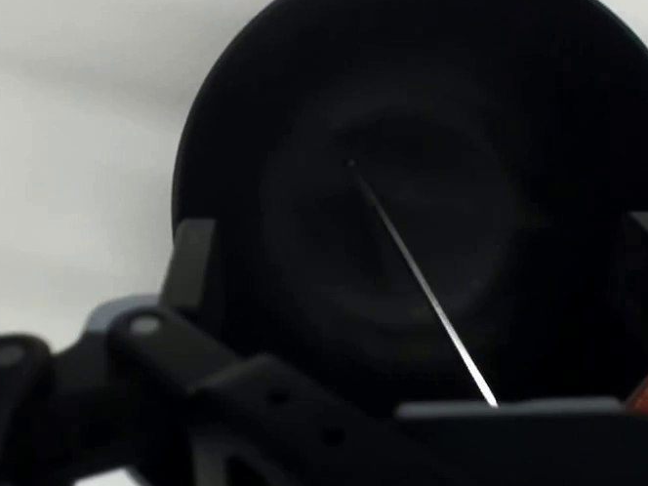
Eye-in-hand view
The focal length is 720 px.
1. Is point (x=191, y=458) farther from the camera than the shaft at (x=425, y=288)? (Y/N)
N
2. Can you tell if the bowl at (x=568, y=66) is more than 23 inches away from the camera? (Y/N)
N
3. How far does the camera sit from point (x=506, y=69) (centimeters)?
Approximately 27.9 centimeters
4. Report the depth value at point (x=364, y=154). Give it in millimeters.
Approximately 297 millimeters
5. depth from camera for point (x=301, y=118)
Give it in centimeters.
Approximately 28.3 centimeters
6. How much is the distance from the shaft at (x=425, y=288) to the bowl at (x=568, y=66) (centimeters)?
Approximately 10.2 centimeters
